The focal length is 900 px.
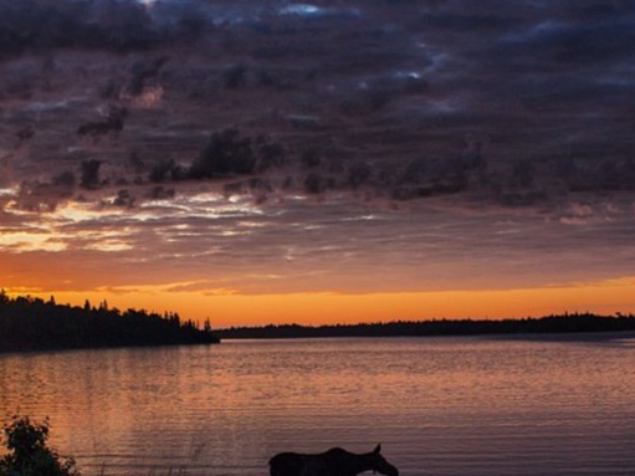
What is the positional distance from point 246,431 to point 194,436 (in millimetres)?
4084

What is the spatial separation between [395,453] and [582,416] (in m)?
24.6

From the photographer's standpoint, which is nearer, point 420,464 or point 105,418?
point 420,464

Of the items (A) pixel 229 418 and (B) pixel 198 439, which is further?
(A) pixel 229 418

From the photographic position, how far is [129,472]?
142 ft

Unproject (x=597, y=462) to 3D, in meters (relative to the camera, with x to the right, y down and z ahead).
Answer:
(13.98, 11.25, 45.33)

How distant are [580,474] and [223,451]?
19549 millimetres

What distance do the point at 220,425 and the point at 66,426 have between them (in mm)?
11391

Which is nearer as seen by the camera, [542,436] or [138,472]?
[138,472]

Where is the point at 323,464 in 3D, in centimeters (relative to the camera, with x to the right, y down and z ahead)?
(18, 663, 2634)

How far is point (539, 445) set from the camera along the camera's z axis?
52.0 metres

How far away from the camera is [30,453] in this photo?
20.9 m

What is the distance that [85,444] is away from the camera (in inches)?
2177

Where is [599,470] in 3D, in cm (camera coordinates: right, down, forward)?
(1350, 1113, 4341)

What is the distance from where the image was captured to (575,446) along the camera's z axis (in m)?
51.4

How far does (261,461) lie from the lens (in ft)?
155

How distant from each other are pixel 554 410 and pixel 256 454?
3329cm

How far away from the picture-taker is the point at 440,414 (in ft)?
234

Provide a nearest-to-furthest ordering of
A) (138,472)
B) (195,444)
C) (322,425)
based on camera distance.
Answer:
1. (138,472)
2. (195,444)
3. (322,425)

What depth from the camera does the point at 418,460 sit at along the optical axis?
1849 inches

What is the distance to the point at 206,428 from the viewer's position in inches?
2547

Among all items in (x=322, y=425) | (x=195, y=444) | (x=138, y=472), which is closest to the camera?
(x=138, y=472)

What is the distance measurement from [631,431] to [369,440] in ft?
56.1
